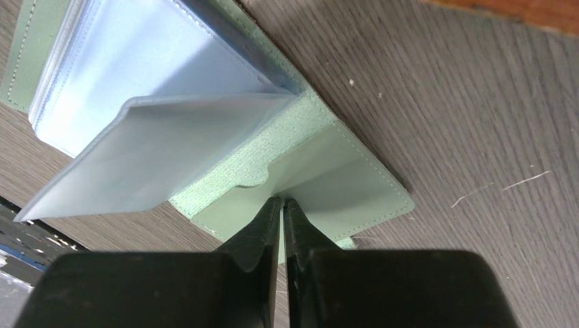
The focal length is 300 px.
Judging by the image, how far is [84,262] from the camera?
3.3 centimetres

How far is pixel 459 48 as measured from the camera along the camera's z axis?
0.093 meters

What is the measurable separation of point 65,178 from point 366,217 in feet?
0.405

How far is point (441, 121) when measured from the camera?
0.110m

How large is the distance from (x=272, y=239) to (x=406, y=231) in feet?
0.275

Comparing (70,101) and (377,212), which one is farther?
(377,212)

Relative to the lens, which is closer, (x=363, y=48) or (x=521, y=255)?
(x=363, y=48)

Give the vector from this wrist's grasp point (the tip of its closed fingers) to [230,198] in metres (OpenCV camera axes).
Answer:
(-0.026, -0.002, 0.004)

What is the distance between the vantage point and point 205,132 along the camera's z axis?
0.348 ft

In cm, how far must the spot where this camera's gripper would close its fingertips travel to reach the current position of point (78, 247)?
17.6

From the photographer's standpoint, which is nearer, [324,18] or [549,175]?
[324,18]

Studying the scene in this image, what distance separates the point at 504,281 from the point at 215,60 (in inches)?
7.63

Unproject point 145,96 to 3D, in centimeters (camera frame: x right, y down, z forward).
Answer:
(-5.2, -2.7, 10.9)

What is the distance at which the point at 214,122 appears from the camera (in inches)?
4.02

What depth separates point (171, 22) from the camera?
9.2 cm

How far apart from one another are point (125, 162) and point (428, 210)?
0.427 feet

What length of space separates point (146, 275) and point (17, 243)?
0.282 metres

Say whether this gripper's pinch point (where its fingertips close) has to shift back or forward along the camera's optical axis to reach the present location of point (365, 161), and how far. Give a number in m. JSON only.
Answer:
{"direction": "back", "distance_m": 0.025}

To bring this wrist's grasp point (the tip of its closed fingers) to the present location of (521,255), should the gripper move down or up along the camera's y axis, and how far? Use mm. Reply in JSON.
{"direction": "down", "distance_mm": 28}

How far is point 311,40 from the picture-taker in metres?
0.099

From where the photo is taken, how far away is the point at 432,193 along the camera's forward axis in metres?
0.134

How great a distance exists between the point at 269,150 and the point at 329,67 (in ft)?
0.144

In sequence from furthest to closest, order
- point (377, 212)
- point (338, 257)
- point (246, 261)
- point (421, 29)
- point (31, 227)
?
point (31, 227)
point (377, 212)
point (421, 29)
point (246, 261)
point (338, 257)

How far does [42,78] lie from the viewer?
119 mm

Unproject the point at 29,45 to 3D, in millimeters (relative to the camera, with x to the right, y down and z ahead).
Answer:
(-100, -48, 114)

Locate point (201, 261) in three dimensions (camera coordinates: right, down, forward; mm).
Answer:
(-10, 11, 35)

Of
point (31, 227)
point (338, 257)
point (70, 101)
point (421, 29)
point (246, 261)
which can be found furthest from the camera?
point (31, 227)
